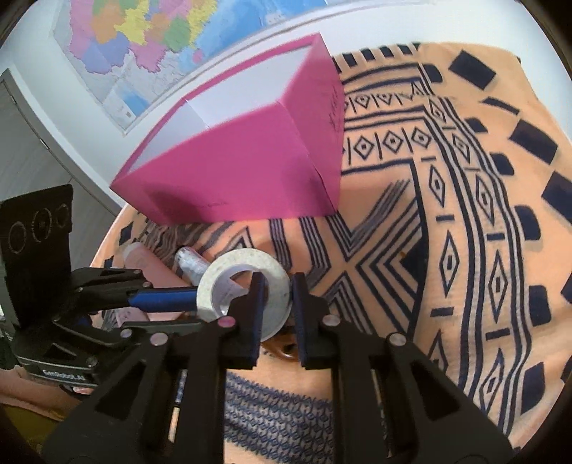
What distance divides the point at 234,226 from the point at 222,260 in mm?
95

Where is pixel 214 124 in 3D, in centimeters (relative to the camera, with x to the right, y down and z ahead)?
(-13.0, -20.7, 40.8)

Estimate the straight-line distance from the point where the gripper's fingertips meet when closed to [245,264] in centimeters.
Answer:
2.4

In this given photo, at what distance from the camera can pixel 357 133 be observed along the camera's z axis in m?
0.22

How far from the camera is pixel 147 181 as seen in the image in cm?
19.9

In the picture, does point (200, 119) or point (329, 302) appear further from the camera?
point (200, 119)

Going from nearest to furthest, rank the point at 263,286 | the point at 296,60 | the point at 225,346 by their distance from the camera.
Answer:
the point at 225,346 → the point at 263,286 → the point at 296,60

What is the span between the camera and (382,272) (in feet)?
0.43

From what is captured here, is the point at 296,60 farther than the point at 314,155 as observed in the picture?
Yes

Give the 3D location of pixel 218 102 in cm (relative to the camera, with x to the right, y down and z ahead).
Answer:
(-11.0, -22.8, 35.7)

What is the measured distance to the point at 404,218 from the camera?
14.2cm

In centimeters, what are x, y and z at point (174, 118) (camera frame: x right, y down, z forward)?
(-19.2, -19.8, 34.5)

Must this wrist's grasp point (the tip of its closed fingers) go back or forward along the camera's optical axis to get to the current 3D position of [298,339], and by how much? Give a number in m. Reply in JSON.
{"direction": "back", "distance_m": 0.049}

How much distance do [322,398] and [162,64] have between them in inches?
24.30

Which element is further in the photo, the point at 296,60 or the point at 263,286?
the point at 296,60

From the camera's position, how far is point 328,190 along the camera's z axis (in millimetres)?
159

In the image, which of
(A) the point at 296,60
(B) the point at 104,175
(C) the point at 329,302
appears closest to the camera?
(C) the point at 329,302

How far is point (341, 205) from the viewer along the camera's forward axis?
7.00 inches

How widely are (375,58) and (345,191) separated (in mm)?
228

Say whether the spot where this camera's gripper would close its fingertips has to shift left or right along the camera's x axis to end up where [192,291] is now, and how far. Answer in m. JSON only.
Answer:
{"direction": "left", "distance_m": 0.059}

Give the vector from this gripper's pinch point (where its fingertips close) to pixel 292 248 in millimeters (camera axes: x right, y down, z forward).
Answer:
(11, -17, 47)

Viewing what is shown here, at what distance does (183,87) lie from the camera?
1.347 feet

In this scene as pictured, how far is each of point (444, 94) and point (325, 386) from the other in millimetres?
343

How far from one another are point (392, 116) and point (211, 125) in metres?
0.35

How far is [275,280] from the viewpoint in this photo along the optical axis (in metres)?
0.12

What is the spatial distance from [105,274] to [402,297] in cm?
22.4

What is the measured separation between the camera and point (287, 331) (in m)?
0.13
